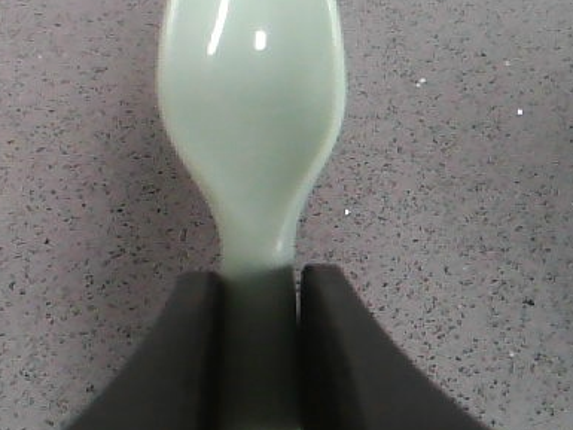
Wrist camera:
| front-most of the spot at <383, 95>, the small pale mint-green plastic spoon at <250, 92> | the small pale mint-green plastic spoon at <250, 92> |
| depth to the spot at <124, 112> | 406 millimetres |
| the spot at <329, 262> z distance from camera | 382 millimetres |
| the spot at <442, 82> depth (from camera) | 431 millimetres |
